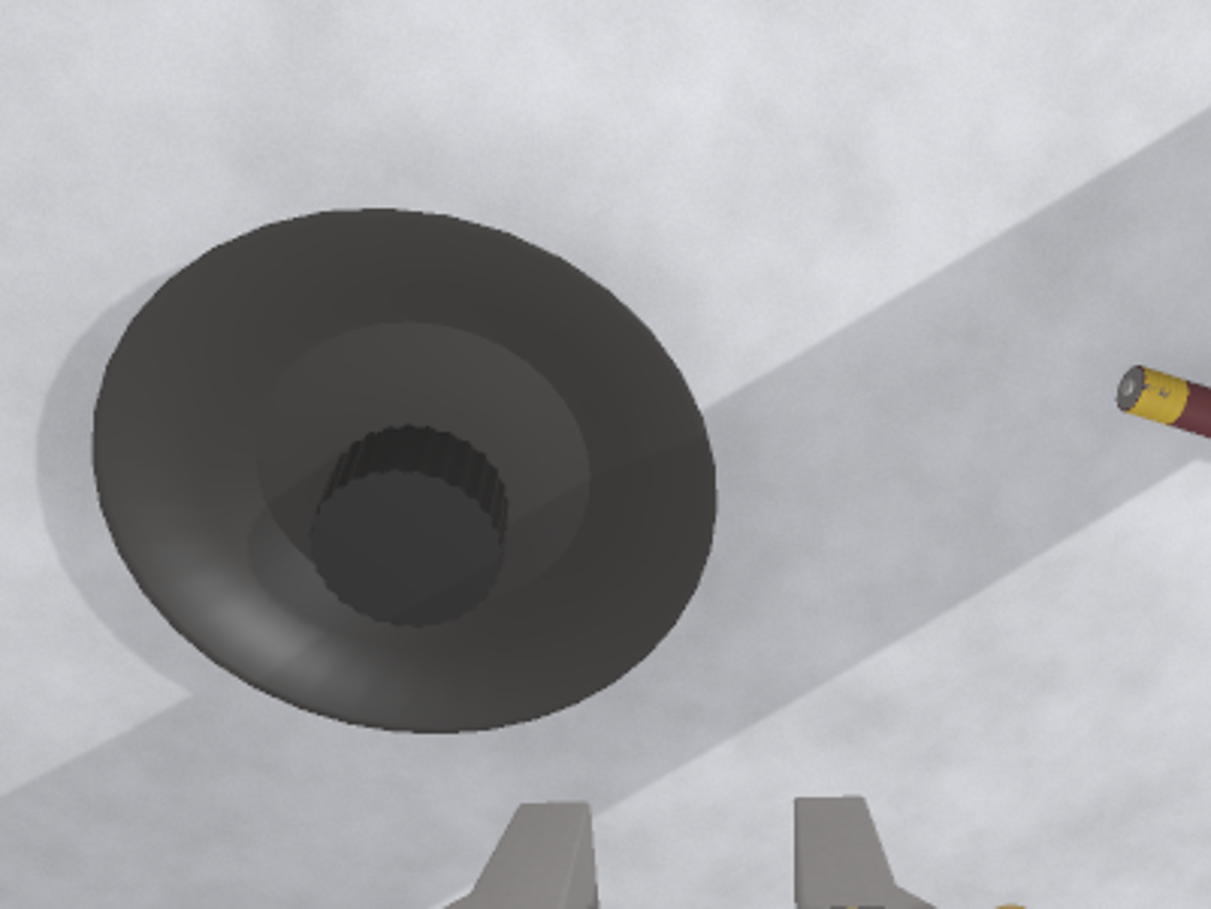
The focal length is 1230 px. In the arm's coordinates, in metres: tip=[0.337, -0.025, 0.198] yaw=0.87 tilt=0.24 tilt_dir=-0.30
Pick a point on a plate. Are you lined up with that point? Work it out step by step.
Plate: at (397, 351)
Where the gripper would land: (648, 241)
Error right in the picture ≈ -0.070 m
Error up in the picture ≈ -0.025 m
Picture right, in the arm's axes = (cos(yaw), sin(yaw)) = (cos(0.87), sin(0.87)) = (0.645, 0.764)
Picture up, in the arm's axes = (-sin(yaw), cos(yaw)) = (-0.764, 0.645)
Move = error right × picture right + error up × picture up = -0.070 × (0.645, 0.764) + (-0.025) × (-0.764, 0.645) = (-0.026, -0.070) m
New position = tip + move = (0.337, -0.025) + (-0.026, -0.070) = (0.311, -0.095) m
Length of the move = √((-0.026)² + (-0.070)²) = 0.075 m
Lined up (within 0.02 m)? 0.075 ≥ 0.02, so no
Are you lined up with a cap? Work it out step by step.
Cap: at (412, 526)
Where the gripper would land: (648, 241)
Error right in the picture ≈ -0.071 m
Error up in the picture ≈ -0.065 m
Picture right, in the arm's axes = (cos(yaw), sin(yaw)) = (cos(0.87), sin(0.87)) = (0.645, 0.764)
Picture up, in the arm's axes = (-sin(yaw), cos(yaw)) = (-0.764, 0.645)
Move = error right × picture right + error up × picture up = -0.071 × (0.645, 0.764) + (-0.065) × (-0.764, 0.645) = (0.004, -0.096) m
New position = tip + move = (0.337, -0.025) + (0.004, -0.096) = (0.341, -0.121) m
Length of the move = √(0.004² + (-0.096)²) = 0.096 m
Lined up (within 0.02 m)? 0.096 ≥ 0.02, so no
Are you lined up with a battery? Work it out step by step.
Battery: at (1200, 409)
Where the gripper would land: (648, 241)
Error right in the picture ≈ 0.158 m
Error up in the picture ≈ -0.054 m
Picture right, in the arm's axes = (cos(yaw), sin(yaw)) = (cos(0.87), sin(0.87)) = (0.645, 0.764)
Picture up, in the arm's axes = (-sin(yaw), cos(yaw)) = (-0.764, 0.645)
Move = error right × picture right + error up × picture up = 0.158 × (0.645, 0.764) + (-0.054) × (-0.764, 0.645) = (0.143, 0.086) m
New position = tip + move = (0.337, -0.025) + (0.143, 0.086) = (0.480, 0.061) m
Length of the move = √(0.143² + 0.086²) = 0.167 m
Lined up (within 0.02 m)? 0.167 ≥ 0.02, so no
